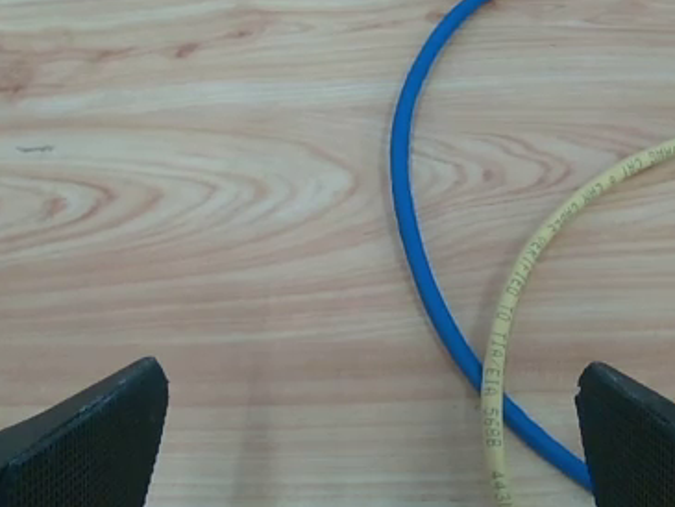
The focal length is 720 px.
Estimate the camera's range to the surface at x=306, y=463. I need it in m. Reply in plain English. The range from the camera to the surface at x=306, y=463 is 0.202m.
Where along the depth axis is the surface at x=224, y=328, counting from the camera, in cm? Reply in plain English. Seen from the camera, the surface at x=224, y=328 lies at a depth of 22.5cm.
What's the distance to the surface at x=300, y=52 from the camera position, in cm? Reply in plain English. The surface at x=300, y=52 is at a depth of 27.4cm.
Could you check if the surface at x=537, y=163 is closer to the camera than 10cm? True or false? False
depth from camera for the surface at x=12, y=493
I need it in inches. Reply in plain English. The range from the camera to the surface at x=12, y=493 is 3.5in.
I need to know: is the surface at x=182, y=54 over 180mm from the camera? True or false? True
